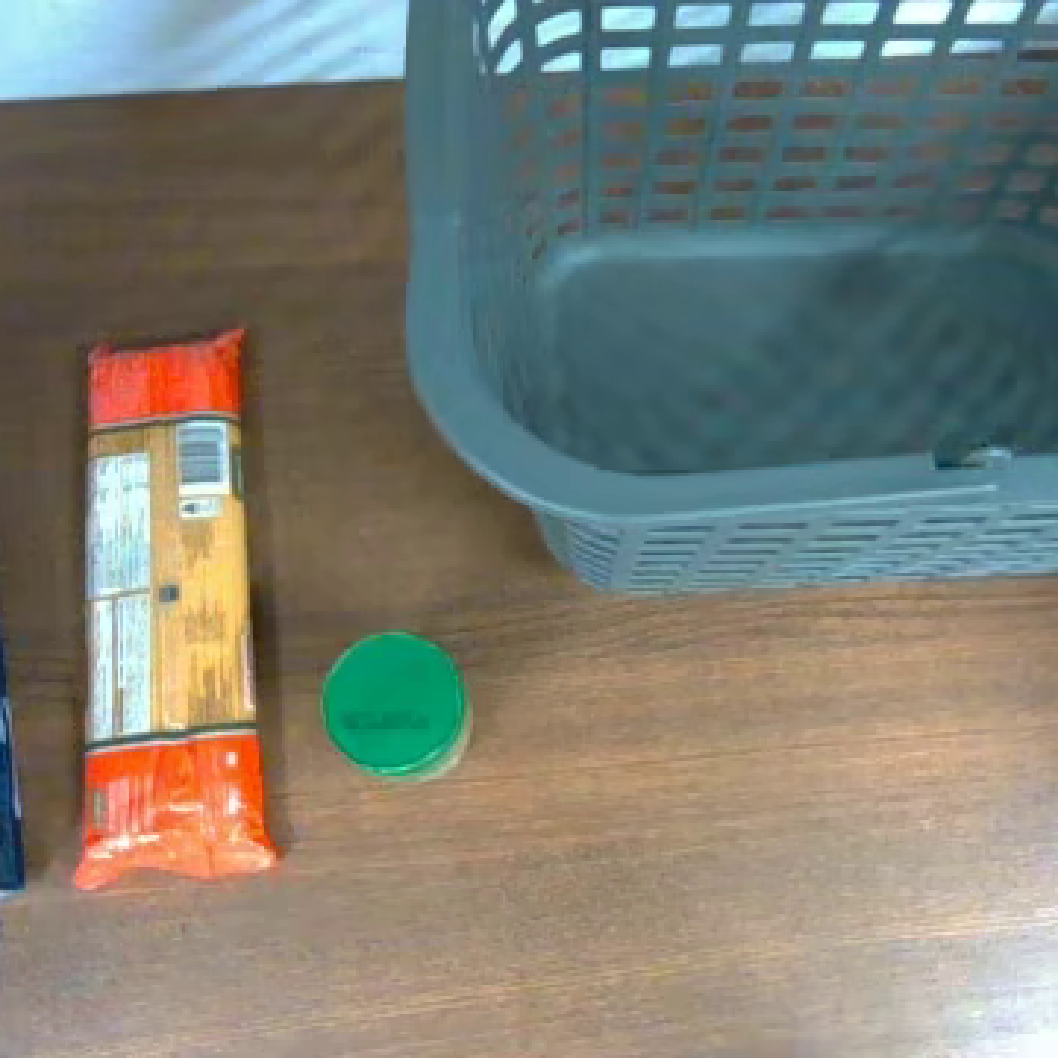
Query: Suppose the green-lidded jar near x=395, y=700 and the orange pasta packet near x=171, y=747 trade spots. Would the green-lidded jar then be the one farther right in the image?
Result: No.
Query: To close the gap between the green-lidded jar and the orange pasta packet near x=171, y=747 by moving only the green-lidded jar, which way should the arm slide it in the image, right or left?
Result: Left.
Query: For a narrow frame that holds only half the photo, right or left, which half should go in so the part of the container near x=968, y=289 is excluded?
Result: Left.
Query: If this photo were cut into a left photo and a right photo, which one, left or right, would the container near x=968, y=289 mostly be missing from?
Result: Left.
